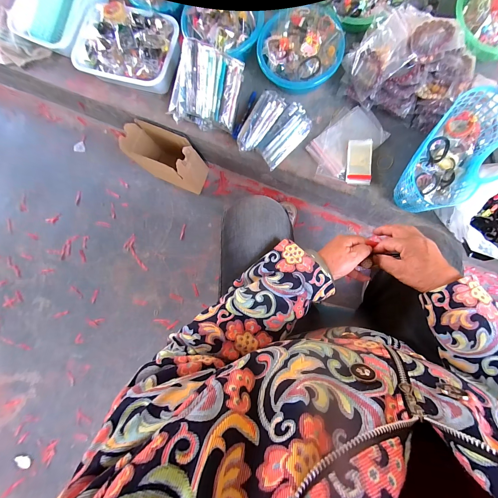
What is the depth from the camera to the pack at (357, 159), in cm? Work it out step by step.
Edge pixels: (360, 140), (357, 184)
Actual size parallel to the image plane ≈ 12.4 cm
Apparent size = √((360 − 357)² + (184 − 140)²) = 44 px
Focal length ≈ 240 px
Depth = focal length × actual size ÷ apparent size = 240 × 12.4 ÷ 44 = 67.6 cm
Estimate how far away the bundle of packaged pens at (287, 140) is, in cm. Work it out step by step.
Edge pixels: (306, 110), (265, 162)
Actual size parallel to the image plane ≈ 17.9 cm
Apparent size = √((306 − 265)² + (162 − 110)²) = 66 px
Depth = focal length × actual size ÷ apparent size = 240 × 17.9 ÷ 66 = 65.1 cm
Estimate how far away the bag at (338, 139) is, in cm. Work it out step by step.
Edge pixels: (318, 167), (373, 114)
Actual size parallel to the image plane ≈ 21.3 cm
Apparent size = √((373 − 318)² + (167 − 114)²) = 76 px
Depth = focal length × actual size ÷ apparent size = 240 × 21.3 ÷ 76 = 67.3 cm
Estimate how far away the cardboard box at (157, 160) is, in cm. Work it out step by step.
Edge pixels: (118, 137), (207, 177)
Actual size parallel to the image plane ≈ 32.4 cm
Apparent size = √((207 − 118)² + (177 − 137)²) = 98 px
Depth = focal length × actual size ÷ apparent size = 240 × 32.4 ÷ 98 = 79.3 cm
